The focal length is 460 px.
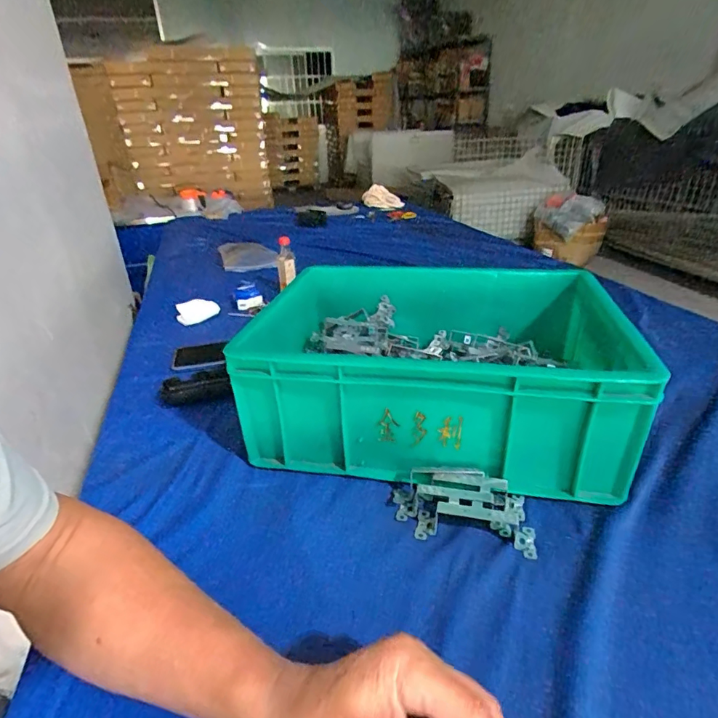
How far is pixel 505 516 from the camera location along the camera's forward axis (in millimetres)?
403

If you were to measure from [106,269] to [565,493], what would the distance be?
149.2cm

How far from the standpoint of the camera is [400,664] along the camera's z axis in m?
0.241

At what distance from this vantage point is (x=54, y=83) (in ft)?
4.129

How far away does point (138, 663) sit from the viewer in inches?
11.53

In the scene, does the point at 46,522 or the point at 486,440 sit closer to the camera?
the point at 46,522

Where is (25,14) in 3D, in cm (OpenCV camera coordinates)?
(-80.5, -82.9, 110.6)

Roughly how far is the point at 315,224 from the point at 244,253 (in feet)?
1.490

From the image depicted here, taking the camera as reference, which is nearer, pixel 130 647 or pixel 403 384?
pixel 130 647

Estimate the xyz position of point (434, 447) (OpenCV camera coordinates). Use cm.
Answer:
(7.5, 8.8, 45.9)

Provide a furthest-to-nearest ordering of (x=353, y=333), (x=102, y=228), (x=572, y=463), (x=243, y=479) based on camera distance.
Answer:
(x=102, y=228) → (x=353, y=333) → (x=243, y=479) → (x=572, y=463)

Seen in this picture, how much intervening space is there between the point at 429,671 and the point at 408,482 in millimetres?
240

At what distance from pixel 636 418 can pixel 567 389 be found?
0.067m

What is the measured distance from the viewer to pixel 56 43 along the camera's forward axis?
1282 mm

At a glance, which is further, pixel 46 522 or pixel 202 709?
pixel 46 522

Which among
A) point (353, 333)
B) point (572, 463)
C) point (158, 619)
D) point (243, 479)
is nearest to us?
point (158, 619)

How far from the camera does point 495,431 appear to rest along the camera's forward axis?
0.439 meters

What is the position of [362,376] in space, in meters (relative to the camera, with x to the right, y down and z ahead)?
(0.004, 0.016, 0.430)

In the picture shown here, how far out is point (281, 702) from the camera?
25.4 cm

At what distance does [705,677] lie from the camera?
32.6 cm

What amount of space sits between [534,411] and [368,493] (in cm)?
18.3

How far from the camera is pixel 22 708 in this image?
31.0 centimetres

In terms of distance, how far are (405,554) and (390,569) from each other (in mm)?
18
